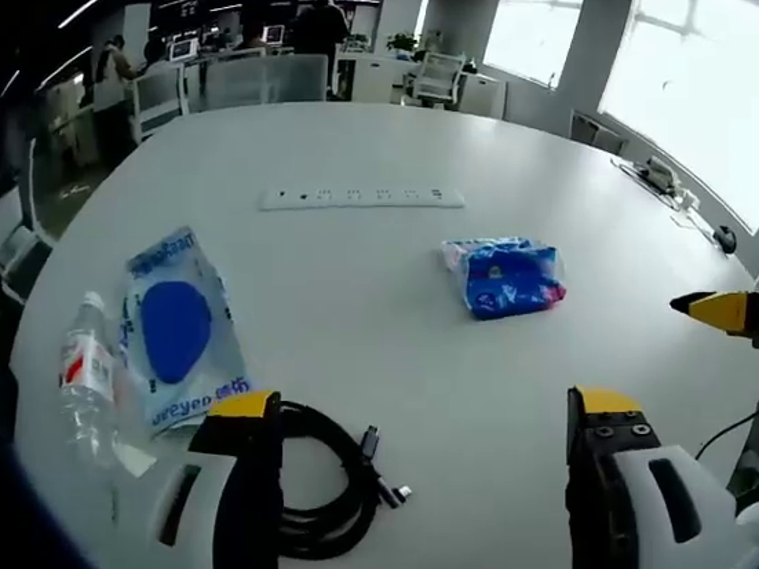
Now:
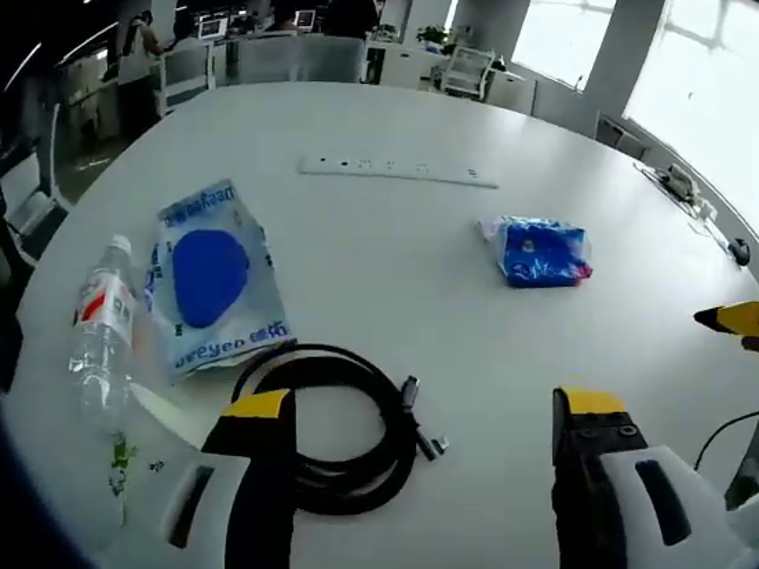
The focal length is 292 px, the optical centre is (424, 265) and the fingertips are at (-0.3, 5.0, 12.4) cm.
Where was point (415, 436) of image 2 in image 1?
[377, 486]
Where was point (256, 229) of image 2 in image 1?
[215, 279]
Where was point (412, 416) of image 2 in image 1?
[372, 467]
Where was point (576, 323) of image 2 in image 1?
[550, 349]
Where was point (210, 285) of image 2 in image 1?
[177, 340]
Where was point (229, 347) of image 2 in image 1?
[197, 405]
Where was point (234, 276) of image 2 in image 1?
[198, 329]
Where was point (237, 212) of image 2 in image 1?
[197, 262]
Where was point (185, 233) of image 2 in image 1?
[151, 285]
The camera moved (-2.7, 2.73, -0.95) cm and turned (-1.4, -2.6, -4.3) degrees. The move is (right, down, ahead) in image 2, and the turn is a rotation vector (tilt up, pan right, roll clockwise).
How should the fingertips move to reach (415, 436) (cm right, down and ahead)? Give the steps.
Same point in image 1: (377, 486)
Lens distortion: too large to triangulate
Depth ~ 15.1 cm
Right of the camera ~ -0.5 cm
Down from the camera ~ 10.1 cm
From the fingertips = (right, down, depth) - fingertips = (-0.5, 10.1, 15.1) - (-0.3, 5.0, 12.4) = (-0.2, 5.1, 2.7) cm
Between the fingers? no
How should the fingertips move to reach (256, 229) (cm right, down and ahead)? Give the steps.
Same point in image 1: (215, 279)
Lens distortion: too large to triangulate
Depth ~ 23.7 cm
Right of the camera ~ -15.5 cm
Down from the camera ~ -3.3 cm
From the fingertips = (right, down, depth) - fingertips = (-15.5, -3.3, 23.7) - (-0.3, 5.0, 12.4) = (-15.2, -8.3, 11.3) cm
Between the fingers? no
